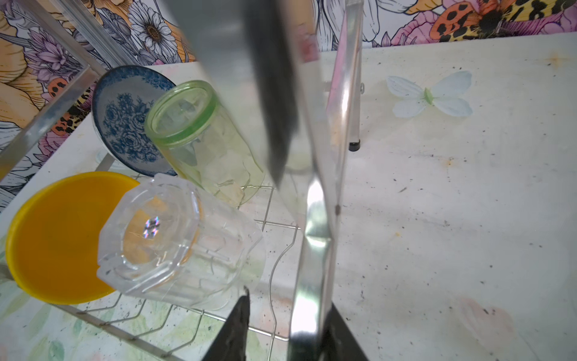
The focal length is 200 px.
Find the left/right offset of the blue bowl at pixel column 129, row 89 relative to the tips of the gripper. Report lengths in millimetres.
left: 177 millimetres
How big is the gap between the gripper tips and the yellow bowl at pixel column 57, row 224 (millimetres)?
210 millimetres
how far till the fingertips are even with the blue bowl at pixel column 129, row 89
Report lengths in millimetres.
203 millimetres
